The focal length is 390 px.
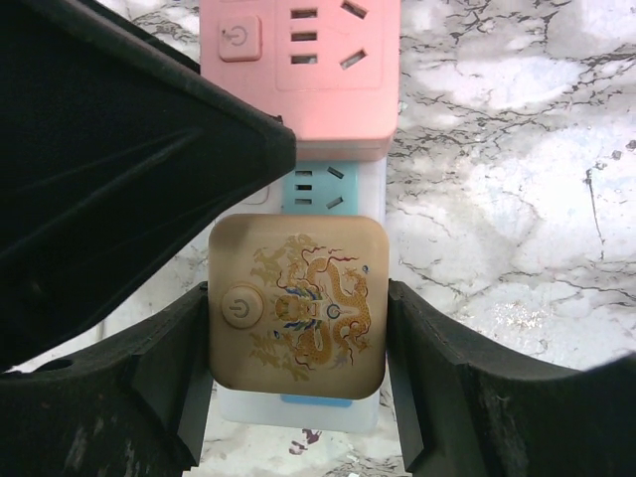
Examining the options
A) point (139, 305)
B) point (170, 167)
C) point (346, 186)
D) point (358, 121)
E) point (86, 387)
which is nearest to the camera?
point (86, 387)

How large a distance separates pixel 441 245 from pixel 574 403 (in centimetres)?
15.9

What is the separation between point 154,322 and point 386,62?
9.6 centimetres

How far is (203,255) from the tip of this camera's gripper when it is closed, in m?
0.09

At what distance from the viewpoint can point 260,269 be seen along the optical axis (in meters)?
0.12

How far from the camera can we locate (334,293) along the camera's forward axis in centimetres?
11.5

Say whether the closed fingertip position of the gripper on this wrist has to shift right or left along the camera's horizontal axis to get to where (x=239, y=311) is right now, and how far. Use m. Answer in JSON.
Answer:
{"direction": "left", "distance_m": 0.019}

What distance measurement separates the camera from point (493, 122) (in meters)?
0.19

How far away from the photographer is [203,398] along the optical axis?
0.393 ft

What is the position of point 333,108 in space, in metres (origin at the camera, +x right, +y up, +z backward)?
(0.004, 0.038, -0.113)

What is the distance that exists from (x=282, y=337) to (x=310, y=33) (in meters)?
0.09

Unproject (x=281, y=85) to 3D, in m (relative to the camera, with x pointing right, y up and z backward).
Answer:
(-0.011, 0.045, -0.113)

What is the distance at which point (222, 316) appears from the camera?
0.12 metres

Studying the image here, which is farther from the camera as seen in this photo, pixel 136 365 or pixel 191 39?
pixel 191 39

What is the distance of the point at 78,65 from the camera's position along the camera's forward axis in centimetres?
6.2

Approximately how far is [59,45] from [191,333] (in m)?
0.08

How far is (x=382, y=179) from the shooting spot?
14.0 centimetres

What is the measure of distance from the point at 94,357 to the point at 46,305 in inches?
0.55

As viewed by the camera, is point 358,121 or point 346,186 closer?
point 358,121

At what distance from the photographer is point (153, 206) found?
86 millimetres

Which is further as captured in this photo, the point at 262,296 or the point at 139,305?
the point at 139,305

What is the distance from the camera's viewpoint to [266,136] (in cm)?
10.0

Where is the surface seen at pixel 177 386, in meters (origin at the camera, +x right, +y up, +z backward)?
(-0.037, -0.037, -0.100)

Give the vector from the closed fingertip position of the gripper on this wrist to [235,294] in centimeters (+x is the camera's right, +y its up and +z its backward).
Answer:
(-2.0, 0.3, 3.2)

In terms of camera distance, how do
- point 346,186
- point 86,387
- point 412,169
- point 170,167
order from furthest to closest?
point 412,169 → point 346,186 → point 170,167 → point 86,387

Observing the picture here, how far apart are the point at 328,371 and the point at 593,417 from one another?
83mm

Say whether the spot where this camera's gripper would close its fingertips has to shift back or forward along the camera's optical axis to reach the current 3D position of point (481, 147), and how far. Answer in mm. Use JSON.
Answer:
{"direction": "forward", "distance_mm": 42}
